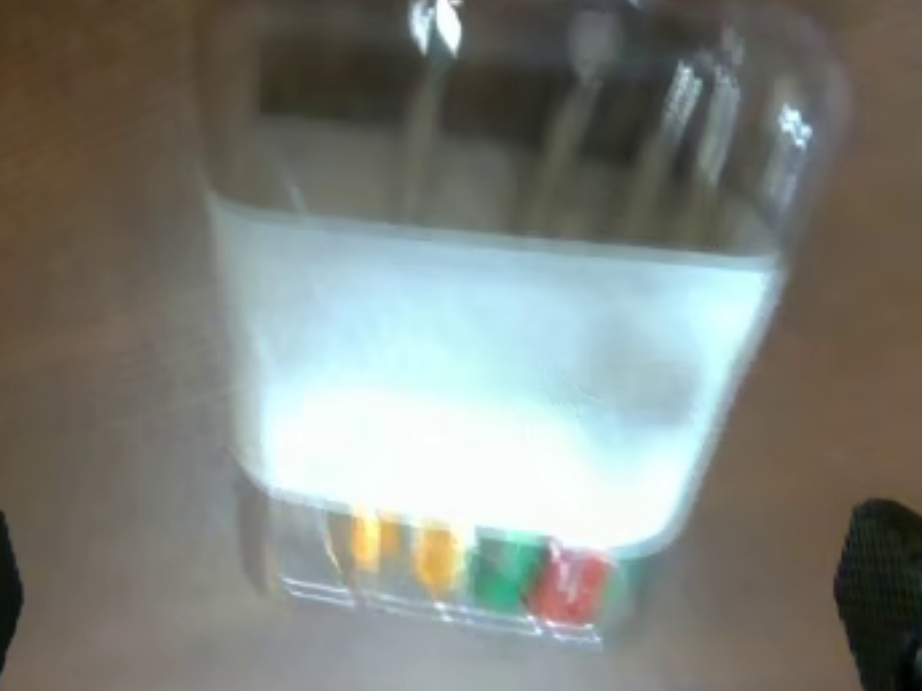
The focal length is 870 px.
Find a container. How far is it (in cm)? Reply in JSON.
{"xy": [518, 145], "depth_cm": 12.2}
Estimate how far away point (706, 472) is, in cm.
15.5
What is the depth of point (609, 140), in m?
0.120
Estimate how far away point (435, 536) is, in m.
0.135
